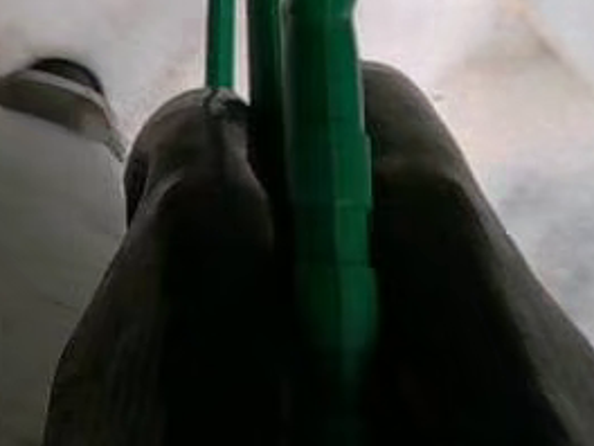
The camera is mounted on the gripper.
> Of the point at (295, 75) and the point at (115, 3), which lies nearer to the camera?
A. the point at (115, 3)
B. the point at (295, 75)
B.
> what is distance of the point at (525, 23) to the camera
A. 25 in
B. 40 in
A.
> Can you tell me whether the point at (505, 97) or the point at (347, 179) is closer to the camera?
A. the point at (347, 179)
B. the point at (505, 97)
A.
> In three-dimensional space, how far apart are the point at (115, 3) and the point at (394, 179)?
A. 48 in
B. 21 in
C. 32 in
B.
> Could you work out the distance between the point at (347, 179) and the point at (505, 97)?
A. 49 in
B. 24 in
B.
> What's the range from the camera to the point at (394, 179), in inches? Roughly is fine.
3 in
